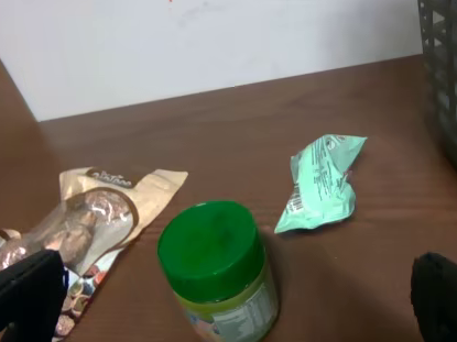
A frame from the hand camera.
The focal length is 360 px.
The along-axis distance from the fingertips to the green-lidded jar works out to 90 millimeters.
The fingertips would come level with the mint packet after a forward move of 171 millimeters.
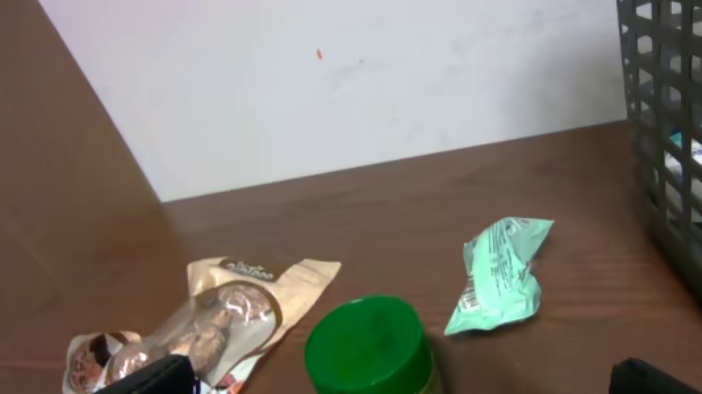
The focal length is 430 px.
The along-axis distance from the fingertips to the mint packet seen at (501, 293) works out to 173 millimeters.
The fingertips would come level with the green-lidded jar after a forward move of 92 millimeters.
